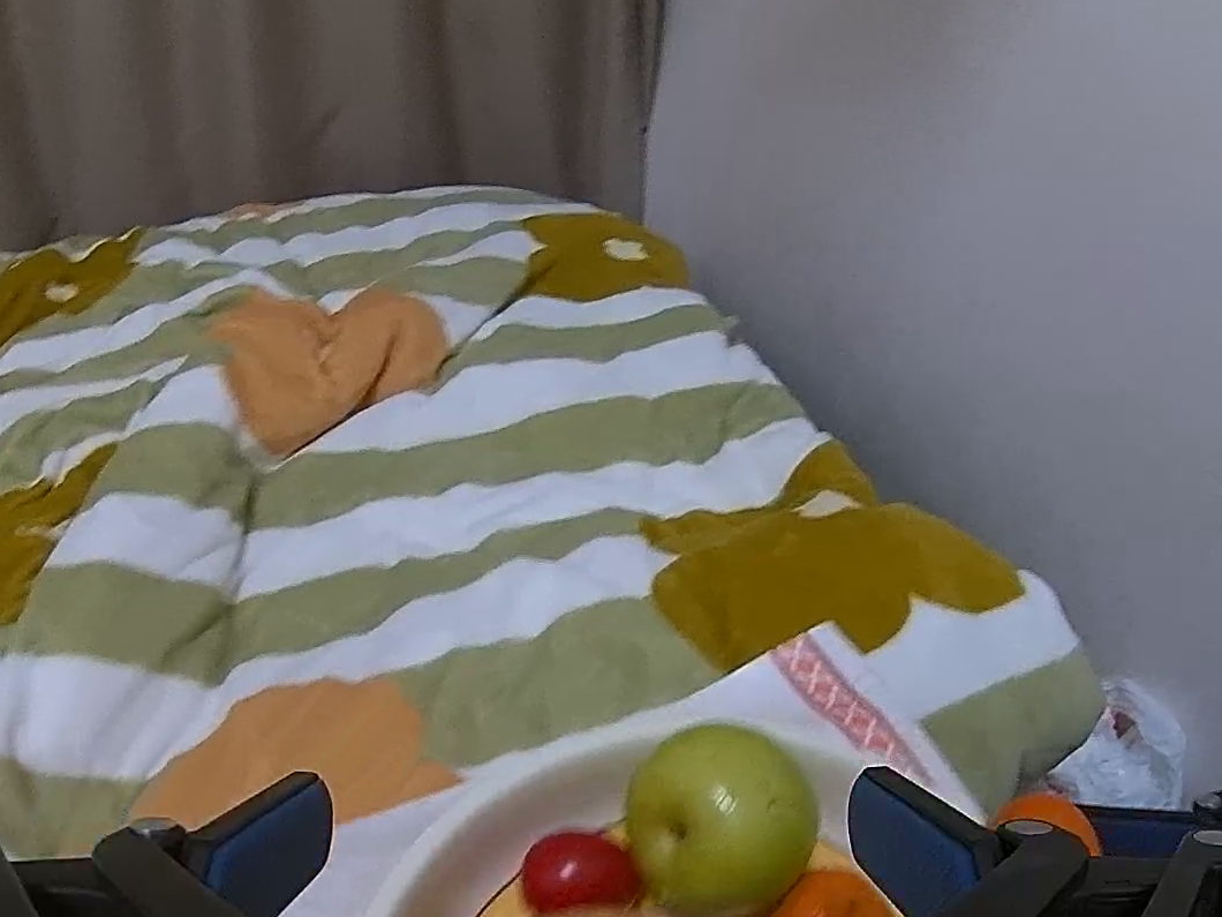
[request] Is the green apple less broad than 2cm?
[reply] no
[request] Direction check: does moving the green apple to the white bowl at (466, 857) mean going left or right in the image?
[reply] left
